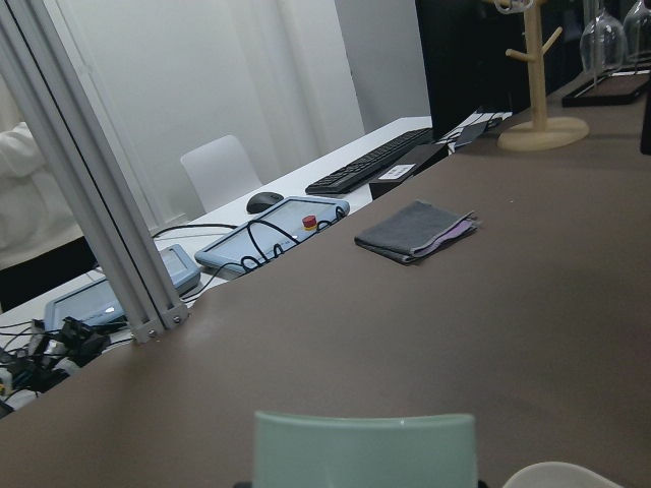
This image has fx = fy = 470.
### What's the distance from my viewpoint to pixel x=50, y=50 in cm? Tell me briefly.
Its depth is about 47.8 cm.

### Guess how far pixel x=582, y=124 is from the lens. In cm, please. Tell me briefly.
About 96.0 cm.

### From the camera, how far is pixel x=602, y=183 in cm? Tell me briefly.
It's about 71.2 cm away.

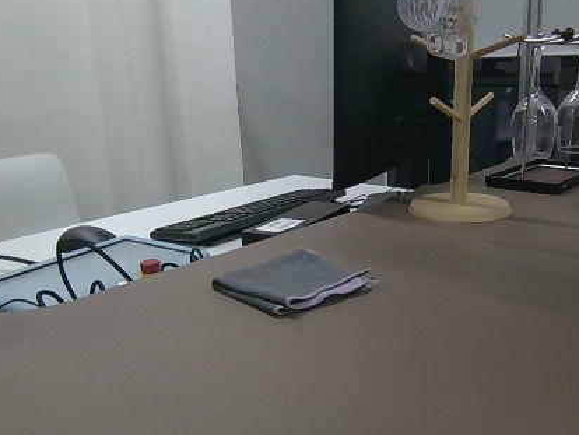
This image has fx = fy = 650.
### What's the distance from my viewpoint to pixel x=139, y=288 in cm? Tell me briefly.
Its depth is about 69.8 cm.

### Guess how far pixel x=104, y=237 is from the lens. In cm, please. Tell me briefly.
About 121.8 cm.

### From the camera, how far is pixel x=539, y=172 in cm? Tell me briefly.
It's about 115.4 cm away.

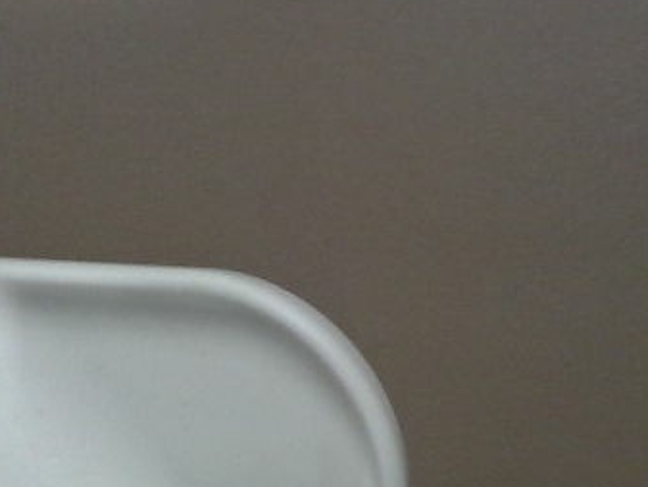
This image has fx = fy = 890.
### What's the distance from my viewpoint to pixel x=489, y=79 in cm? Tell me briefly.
Its depth is about 25.3 cm.

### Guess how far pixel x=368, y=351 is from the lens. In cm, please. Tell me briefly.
About 27.2 cm.

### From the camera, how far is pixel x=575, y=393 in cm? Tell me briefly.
It's about 25.6 cm away.

